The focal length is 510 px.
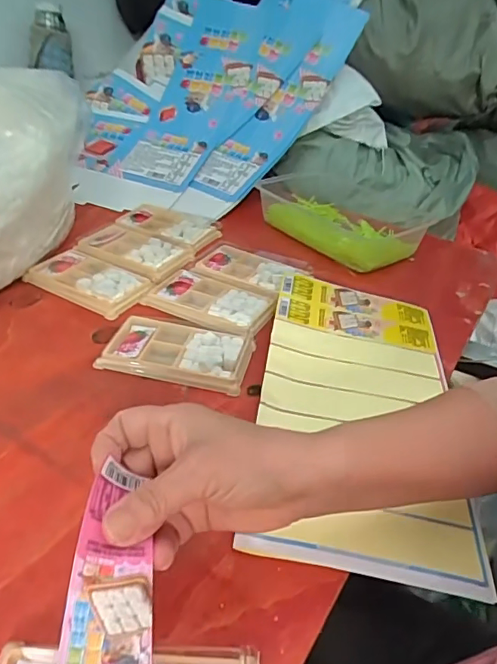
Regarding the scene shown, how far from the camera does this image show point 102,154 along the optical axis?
2.722ft

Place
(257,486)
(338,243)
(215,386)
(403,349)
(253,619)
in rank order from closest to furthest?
(257,486) < (253,619) < (215,386) < (403,349) < (338,243)

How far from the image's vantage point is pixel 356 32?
79.8 cm

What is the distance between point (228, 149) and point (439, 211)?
1.238 feet

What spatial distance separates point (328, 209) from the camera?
2.544 feet

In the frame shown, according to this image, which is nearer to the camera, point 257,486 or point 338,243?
point 257,486

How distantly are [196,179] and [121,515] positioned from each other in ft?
2.092

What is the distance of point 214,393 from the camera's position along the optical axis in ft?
1.506

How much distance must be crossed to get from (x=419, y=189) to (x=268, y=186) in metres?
0.322

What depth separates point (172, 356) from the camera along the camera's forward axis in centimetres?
49.1

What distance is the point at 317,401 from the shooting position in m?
0.452

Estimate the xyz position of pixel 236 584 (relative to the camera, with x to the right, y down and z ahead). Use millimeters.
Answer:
(-7, 159, 321)

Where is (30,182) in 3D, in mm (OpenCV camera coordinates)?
(-230, -158, 540)

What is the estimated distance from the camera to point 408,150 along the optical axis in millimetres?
928

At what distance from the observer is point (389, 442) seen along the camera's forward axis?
300 mm

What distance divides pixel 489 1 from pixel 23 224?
0.814m

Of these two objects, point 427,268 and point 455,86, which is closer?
point 427,268

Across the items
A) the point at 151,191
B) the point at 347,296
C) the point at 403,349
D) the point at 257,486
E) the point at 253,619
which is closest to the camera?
the point at 257,486

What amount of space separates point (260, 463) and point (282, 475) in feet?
0.043

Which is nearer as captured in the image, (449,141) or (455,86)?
(455,86)

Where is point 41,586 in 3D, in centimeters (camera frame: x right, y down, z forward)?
(-12.5, 15.4, 31.0)

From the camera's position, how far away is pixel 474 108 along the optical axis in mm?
898

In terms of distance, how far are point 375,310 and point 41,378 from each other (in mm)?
347
